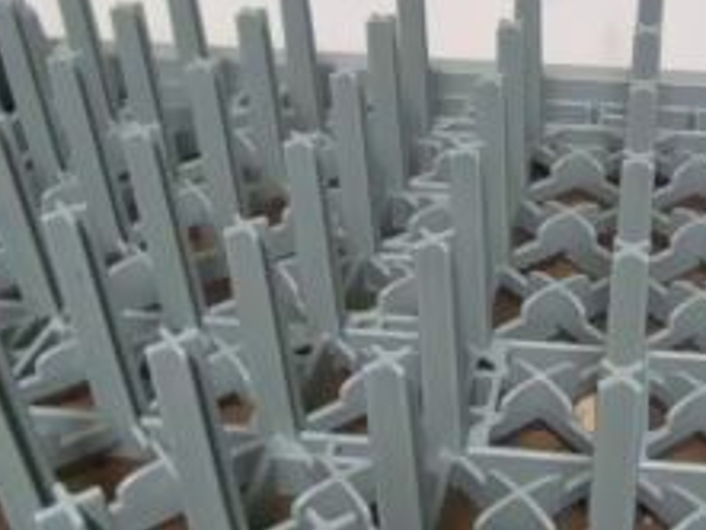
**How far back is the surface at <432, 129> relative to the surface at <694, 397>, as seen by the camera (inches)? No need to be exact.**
7 inches

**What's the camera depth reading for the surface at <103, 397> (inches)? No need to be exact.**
14 inches

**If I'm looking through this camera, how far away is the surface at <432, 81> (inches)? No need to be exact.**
21 inches

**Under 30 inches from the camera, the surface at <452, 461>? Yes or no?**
yes

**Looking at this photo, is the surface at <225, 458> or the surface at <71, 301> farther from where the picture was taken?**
the surface at <71, 301>

